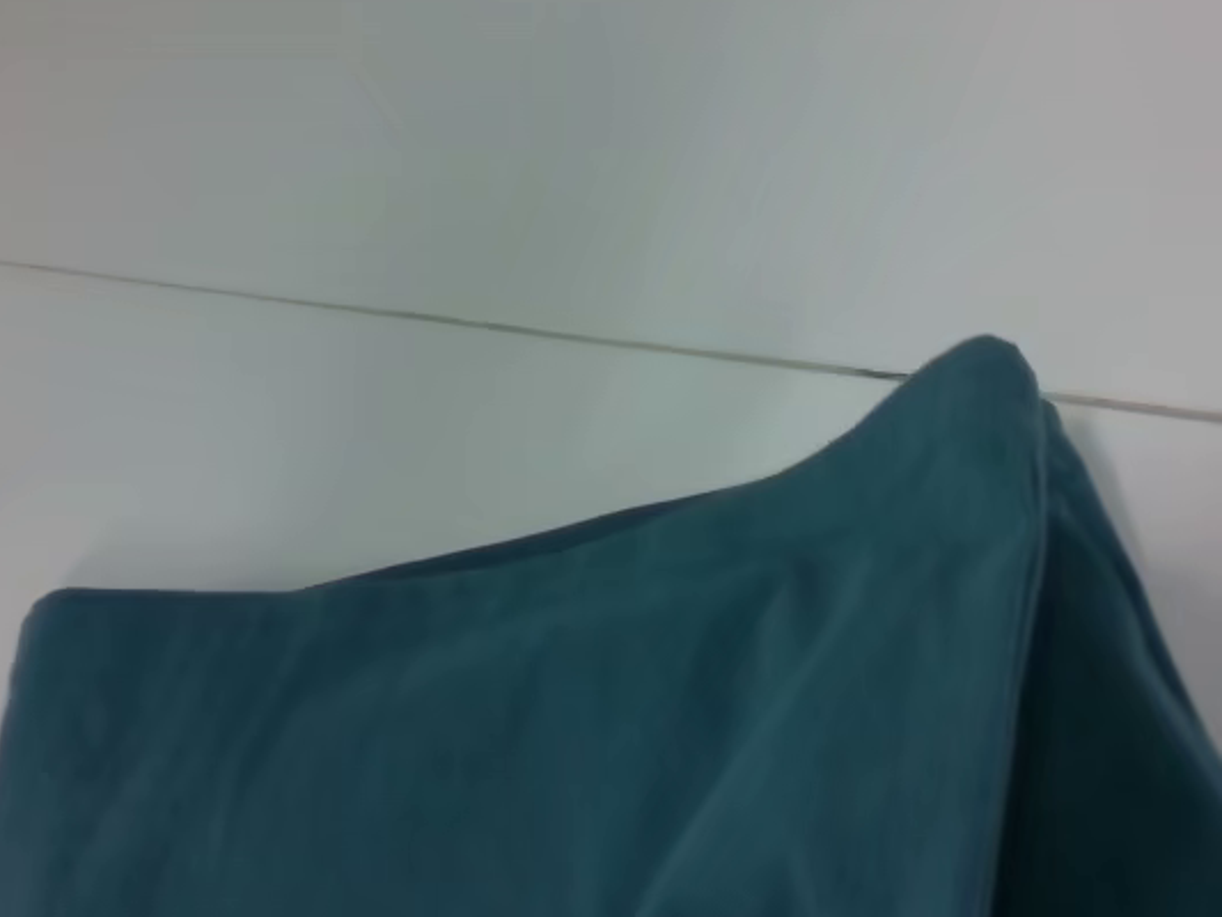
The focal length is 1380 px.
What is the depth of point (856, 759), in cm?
29.5
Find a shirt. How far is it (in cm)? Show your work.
Pixel: (558, 748)
Edge pixels: (19, 645), (1163, 645)
Span in the image = 1163 - 19 = 1144 px
Physical span ≈ 28.0 cm
Depth = focal length × physical span / span in the image = 1380 × 28.0 / 1144 = 33.8 cm
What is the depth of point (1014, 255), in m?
0.37
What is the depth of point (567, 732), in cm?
32.1
